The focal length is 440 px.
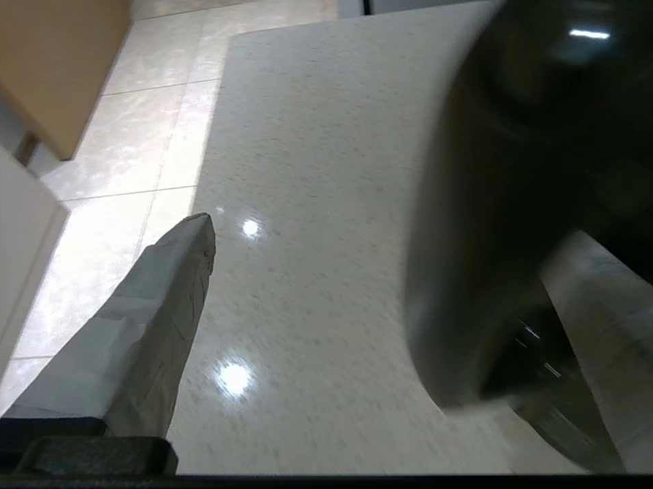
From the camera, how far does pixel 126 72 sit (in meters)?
1.655

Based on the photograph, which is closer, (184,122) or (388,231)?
(388,231)

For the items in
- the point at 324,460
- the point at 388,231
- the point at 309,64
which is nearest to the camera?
the point at 324,460

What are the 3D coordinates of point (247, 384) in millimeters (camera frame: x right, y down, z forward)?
(-45, 79, 250)

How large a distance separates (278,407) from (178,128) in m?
1.345

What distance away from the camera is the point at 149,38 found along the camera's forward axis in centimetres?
174.9

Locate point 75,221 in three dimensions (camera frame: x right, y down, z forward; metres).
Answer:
(-0.737, -0.067, 1.309)

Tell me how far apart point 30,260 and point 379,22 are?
117.8 centimetres

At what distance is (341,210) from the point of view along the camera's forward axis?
1.032 feet

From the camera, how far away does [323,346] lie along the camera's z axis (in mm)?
257

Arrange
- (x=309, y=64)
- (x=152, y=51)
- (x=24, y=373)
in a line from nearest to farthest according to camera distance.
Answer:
(x=309, y=64) < (x=24, y=373) < (x=152, y=51)

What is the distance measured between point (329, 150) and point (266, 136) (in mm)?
55

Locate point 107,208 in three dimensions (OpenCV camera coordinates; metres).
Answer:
(-0.644, -0.105, 1.312)

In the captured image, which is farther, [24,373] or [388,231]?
[24,373]

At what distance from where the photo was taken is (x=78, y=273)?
121.0 centimetres

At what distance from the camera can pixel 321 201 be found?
0.321 m

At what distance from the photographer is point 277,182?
33.5cm

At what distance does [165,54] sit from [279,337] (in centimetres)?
170.2

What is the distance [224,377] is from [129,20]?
206.8cm

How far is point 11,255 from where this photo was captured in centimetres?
115.1

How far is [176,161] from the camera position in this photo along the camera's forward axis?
1.347 metres

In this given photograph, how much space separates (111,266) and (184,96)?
643mm

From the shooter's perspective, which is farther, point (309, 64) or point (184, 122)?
point (184, 122)
